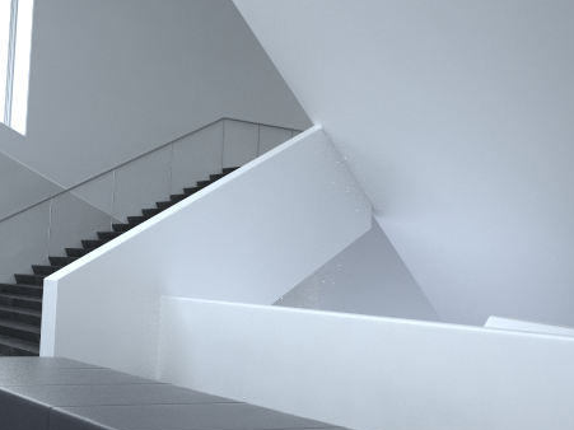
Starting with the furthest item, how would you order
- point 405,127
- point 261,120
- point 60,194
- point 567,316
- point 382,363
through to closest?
point 261,120 → point 60,194 → point 567,316 → point 405,127 → point 382,363

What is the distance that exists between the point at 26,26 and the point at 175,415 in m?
14.9

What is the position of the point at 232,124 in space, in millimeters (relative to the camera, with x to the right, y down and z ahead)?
(-1192, -1982, 24532)

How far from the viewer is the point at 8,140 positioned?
20098 mm

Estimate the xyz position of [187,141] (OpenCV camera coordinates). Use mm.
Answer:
(-2077, -1529, 23515)

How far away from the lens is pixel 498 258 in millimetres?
16748

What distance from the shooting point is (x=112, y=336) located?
13.6m

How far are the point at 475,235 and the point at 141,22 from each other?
30.0 feet

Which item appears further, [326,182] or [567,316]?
[326,182]

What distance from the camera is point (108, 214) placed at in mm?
21897

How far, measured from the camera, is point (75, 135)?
21.3 meters

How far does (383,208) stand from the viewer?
18.7 meters

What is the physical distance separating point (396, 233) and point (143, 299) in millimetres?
6433

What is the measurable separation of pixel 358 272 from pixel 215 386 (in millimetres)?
12677

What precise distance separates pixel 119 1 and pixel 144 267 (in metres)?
9.52

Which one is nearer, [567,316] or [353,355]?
[353,355]

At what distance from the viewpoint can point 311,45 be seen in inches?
599

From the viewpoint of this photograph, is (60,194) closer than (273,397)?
No

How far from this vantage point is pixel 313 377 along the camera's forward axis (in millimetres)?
11370

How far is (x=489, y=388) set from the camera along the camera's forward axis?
30.5ft

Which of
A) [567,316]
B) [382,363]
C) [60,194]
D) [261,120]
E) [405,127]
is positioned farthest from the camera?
[261,120]

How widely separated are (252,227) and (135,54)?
7660mm

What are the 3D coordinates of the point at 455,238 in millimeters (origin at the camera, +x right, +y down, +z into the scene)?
(2513, 340, 17394)
